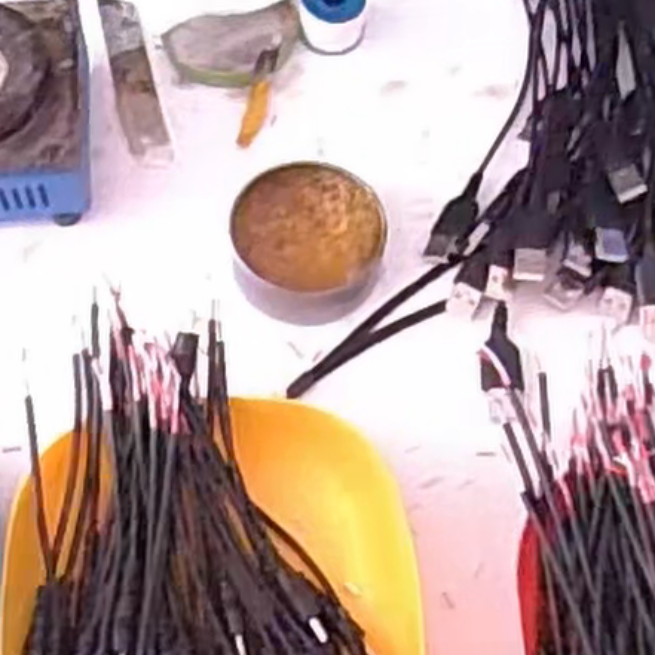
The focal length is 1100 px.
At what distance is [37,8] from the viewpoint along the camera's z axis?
467 mm

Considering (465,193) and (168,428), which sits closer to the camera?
(168,428)

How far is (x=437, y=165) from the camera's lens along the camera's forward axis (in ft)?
1.611

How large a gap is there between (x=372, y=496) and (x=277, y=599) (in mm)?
48

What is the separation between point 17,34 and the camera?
0.441 m

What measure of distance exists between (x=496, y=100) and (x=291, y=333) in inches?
5.94

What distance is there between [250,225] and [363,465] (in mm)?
120

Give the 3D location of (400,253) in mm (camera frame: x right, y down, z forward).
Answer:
(31, -31, 467)

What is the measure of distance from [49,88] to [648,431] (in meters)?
0.268

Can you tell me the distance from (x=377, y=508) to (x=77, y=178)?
18.5 centimetres

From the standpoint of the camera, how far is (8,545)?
1.241 feet

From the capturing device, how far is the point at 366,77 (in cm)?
51.3

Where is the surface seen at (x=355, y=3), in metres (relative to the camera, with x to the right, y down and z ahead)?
(0.013, -0.150, 0.503)

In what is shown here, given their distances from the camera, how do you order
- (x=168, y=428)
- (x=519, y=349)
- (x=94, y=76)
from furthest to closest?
(x=94, y=76) > (x=519, y=349) > (x=168, y=428)

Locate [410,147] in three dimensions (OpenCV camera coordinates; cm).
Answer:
(3.8, -8.1, 49.9)

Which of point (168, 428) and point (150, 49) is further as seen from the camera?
point (150, 49)

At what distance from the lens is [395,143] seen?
0.500 meters

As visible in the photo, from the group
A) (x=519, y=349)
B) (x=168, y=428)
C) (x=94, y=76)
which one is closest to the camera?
(x=168, y=428)

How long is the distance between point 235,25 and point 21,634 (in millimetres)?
294

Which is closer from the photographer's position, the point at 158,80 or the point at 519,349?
the point at 519,349

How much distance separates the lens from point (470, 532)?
1.374 feet

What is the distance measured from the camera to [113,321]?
0.403m

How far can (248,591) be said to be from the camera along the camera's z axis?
38.7 centimetres
